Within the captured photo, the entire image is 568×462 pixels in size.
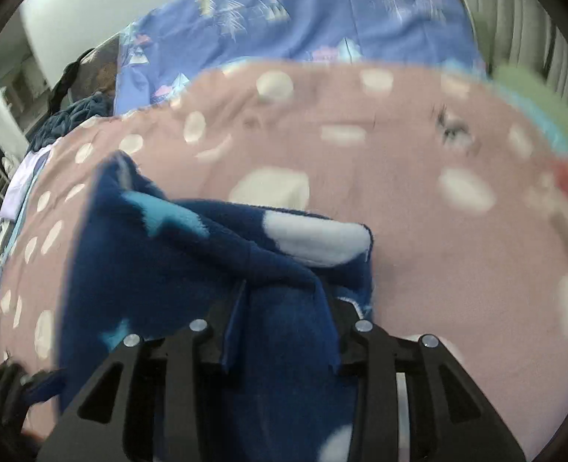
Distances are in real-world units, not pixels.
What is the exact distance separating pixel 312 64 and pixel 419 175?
35.6cm

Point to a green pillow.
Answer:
(521,87)

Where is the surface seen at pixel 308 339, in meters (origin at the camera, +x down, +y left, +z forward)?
(0.041, -0.009, 0.080)

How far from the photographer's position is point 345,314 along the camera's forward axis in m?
0.08

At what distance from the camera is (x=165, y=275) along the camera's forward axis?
103 mm

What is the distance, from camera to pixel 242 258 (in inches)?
4.03

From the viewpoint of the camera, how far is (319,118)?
33.9 centimetres

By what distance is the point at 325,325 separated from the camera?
81 millimetres

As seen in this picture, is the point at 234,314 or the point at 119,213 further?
the point at 119,213

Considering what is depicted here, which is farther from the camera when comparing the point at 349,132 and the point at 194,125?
the point at 194,125

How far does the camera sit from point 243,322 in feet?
0.29

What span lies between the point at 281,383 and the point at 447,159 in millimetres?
276

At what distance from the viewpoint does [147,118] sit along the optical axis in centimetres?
49.3

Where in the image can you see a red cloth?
(566,176)

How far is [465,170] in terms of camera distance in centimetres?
19.0

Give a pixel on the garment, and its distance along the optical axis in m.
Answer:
(192,250), 0.105 m

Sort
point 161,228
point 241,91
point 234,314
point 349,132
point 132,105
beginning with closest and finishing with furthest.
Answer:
point 234,314, point 161,228, point 349,132, point 241,91, point 132,105

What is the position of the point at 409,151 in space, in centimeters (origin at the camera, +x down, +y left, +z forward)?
(-9.2, -14.7, 22.6)

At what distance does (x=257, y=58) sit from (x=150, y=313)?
795mm

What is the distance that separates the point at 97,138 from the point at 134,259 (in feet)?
2.18
